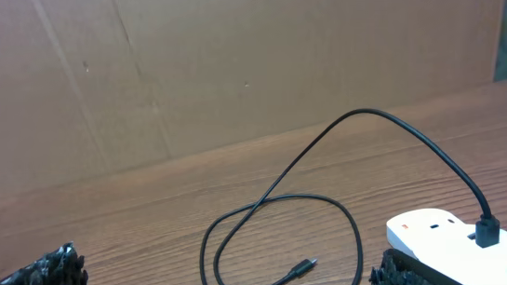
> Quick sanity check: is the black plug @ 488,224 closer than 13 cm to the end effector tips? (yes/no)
no
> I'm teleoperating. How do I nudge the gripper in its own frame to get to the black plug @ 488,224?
17.5 cm right / 6.0 cm down / 9.7 cm forward
